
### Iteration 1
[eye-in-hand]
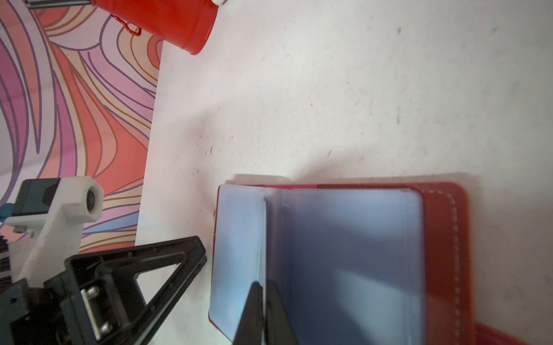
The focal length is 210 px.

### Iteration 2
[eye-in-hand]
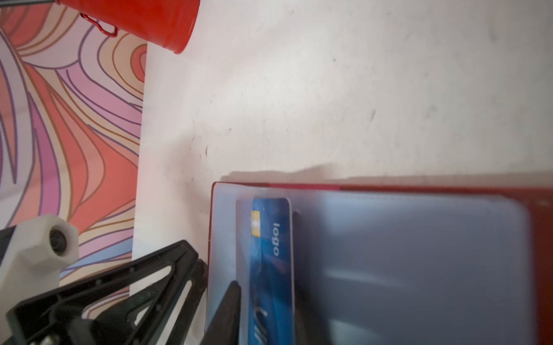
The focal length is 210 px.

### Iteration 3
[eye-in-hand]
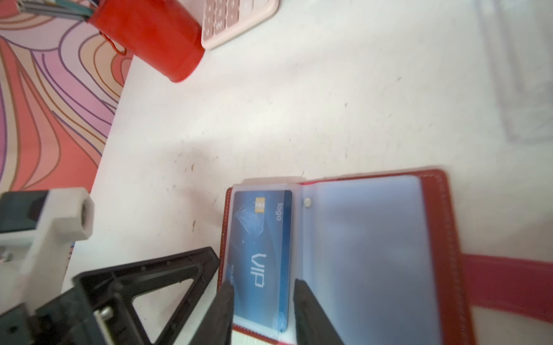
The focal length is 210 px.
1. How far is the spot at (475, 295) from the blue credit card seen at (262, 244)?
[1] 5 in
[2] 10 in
1
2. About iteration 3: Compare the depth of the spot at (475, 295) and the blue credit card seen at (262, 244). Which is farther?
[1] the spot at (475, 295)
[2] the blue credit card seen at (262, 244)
2
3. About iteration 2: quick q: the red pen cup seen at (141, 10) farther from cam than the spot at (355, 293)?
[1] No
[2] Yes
2
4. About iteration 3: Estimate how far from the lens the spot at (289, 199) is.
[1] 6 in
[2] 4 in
1
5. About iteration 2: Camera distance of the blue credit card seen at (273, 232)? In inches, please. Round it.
3 in.
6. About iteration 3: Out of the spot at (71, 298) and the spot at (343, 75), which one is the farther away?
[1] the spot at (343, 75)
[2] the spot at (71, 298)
1
